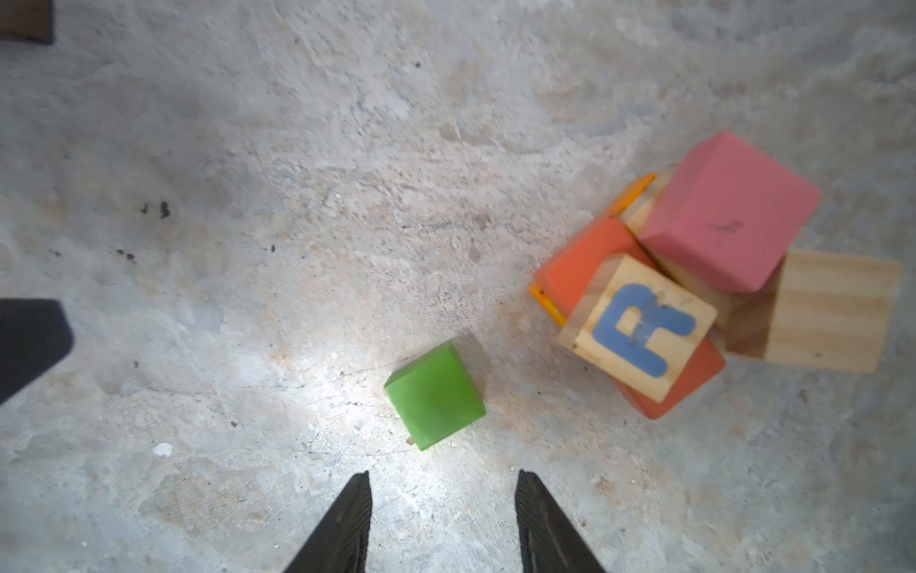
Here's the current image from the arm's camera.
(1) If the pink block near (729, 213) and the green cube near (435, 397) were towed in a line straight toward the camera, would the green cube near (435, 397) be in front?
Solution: no
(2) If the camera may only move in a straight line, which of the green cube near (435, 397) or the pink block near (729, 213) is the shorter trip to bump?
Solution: the pink block
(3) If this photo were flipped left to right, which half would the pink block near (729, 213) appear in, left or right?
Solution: left
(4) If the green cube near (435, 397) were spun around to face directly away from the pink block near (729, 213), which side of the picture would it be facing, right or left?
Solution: left
